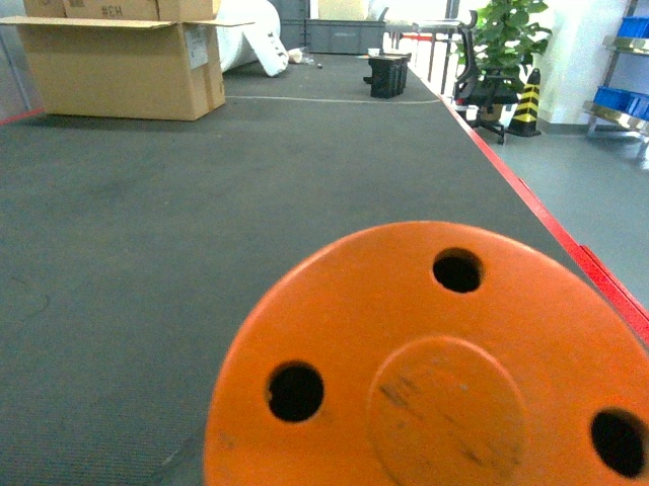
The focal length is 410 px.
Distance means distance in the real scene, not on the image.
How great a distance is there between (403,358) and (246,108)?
1359 mm

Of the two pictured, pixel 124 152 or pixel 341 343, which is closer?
pixel 341 343

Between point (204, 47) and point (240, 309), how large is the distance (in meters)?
1.014

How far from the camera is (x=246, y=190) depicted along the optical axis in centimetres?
74.2

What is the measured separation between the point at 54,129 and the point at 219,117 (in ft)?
1.411

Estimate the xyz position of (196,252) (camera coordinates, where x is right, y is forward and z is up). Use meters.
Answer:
(-0.185, 0.552, 0.000)

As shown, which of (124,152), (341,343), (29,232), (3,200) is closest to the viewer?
(341,343)

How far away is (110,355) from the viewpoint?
1.276 feet

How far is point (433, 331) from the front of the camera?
0.074 m

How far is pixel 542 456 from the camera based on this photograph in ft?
0.210

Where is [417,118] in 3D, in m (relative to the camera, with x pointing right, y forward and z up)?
(0.258, 1.241, 0.408)

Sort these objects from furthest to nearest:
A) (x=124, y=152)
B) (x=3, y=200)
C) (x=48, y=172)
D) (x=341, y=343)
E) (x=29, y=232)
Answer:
1. (x=124, y=152)
2. (x=48, y=172)
3. (x=3, y=200)
4. (x=29, y=232)
5. (x=341, y=343)

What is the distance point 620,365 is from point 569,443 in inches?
0.66

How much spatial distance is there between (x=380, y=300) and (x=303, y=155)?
0.881 metres

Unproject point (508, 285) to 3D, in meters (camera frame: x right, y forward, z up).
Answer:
(0.033, 0.077, -0.006)

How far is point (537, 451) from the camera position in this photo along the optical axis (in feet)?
0.211

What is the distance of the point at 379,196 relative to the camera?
73.7cm

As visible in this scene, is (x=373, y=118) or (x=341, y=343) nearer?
(x=341, y=343)

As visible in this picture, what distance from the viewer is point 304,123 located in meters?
1.167

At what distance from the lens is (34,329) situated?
41.7 centimetres

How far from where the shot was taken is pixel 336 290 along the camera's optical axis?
7.8 centimetres

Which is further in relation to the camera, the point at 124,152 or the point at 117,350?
the point at 124,152

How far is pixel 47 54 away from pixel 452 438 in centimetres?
142.1
